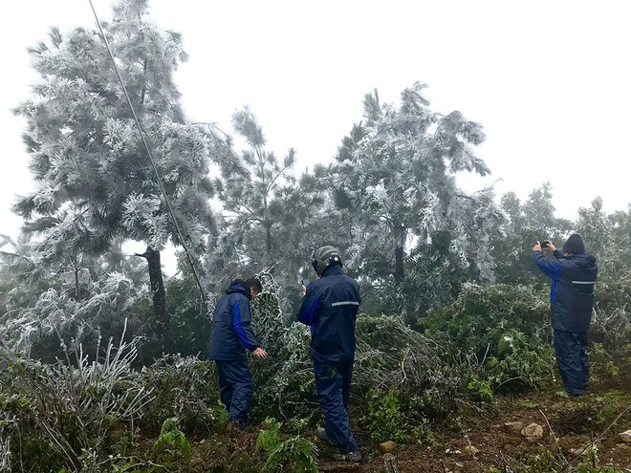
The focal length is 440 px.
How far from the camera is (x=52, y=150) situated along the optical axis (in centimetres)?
1099

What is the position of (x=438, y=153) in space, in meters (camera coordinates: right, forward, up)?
(3.75, 13.31, 2.54)

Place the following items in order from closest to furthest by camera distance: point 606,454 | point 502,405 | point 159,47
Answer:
point 606,454 → point 502,405 → point 159,47

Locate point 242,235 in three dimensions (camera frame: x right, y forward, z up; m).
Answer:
(-2.51, 14.98, 0.03)

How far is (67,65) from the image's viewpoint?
1146cm

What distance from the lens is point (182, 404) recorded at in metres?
3.89

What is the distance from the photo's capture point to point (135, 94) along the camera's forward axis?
1232cm

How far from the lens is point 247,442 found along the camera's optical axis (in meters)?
2.94

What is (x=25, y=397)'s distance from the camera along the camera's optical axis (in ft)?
9.56

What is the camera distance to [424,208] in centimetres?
1203

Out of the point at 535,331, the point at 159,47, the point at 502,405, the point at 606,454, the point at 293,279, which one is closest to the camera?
the point at 606,454

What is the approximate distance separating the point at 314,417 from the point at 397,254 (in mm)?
10310

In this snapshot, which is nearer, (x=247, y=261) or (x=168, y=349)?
(x=168, y=349)

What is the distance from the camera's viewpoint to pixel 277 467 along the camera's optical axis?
2561mm

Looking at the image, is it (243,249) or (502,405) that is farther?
(243,249)

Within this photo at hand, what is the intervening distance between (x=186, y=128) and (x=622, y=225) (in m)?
15.3

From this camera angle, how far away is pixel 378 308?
14906 millimetres

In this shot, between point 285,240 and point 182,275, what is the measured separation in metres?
4.43

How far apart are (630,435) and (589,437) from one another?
0.91 feet

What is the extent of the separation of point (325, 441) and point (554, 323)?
281 centimetres

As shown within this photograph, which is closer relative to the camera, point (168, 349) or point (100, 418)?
point (100, 418)

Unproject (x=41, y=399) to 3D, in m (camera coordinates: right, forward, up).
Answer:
(-1.83, 2.91, -1.09)

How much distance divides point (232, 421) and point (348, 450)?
119cm
